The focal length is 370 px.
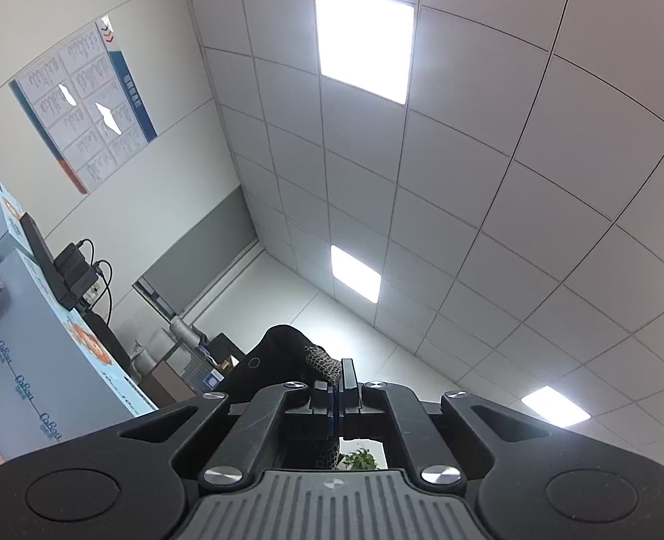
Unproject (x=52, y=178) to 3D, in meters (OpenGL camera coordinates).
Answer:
(-2.127, 0.703, -2.128)

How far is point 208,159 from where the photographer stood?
3.401m

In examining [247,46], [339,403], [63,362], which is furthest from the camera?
[247,46]

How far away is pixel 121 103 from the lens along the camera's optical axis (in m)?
2.297

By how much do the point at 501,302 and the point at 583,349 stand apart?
77.5 centimetres

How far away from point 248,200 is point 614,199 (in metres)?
3.585

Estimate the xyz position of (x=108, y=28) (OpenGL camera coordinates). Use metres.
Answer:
(-1.610, 1.747, -1.835)

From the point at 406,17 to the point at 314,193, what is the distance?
188.6 centimetres

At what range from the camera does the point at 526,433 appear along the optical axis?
0.066m

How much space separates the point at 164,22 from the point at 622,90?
3046 millimetres

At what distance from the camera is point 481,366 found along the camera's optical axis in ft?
10.967

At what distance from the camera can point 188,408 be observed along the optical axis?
0.255ft

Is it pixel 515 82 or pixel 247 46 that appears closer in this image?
pixel 515 82

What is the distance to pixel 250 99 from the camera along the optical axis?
2.786 metres

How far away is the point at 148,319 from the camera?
3.630 m

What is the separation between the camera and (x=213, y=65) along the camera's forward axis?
2729mm

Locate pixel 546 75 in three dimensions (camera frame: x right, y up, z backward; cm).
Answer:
(96.4, 87.4, -126.8)

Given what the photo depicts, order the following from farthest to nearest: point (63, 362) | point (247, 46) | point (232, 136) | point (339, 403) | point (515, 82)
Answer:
point (232, 136) > point (247, 46) > point (515, 82) > point (63, 362) > point (339, 403)

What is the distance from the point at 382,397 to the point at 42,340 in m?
0.647

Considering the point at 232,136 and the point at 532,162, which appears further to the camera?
the point at 232,136

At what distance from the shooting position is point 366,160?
98.57 inches

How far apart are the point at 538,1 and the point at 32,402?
2.000 metres

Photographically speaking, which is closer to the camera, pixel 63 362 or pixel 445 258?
pixel 63 362
